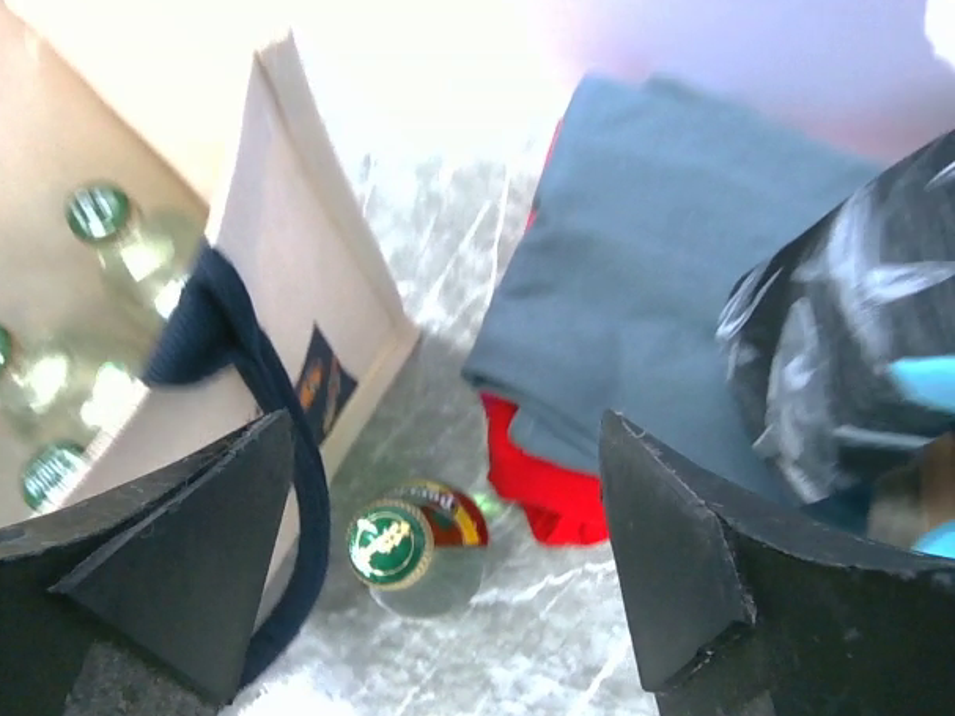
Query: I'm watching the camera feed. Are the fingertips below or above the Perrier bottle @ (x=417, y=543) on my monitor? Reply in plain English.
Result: In the frame, the fingertips are above the Perrier bottle @ (x=417, y=543).
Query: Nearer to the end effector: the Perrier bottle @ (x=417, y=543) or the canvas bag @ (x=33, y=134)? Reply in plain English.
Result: The Perrier bottle is the closer one.
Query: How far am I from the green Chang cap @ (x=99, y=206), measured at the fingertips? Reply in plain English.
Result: 0.202 m.
